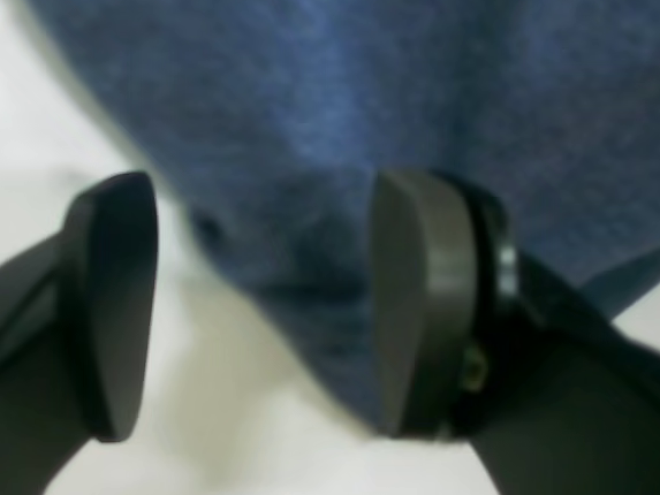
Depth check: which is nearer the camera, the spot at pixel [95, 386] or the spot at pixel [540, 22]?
The spot at pixel [95, 386].

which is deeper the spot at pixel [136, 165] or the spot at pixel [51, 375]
The spot at pixel [136, 165].

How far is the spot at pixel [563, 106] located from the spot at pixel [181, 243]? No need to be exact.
10 cm.

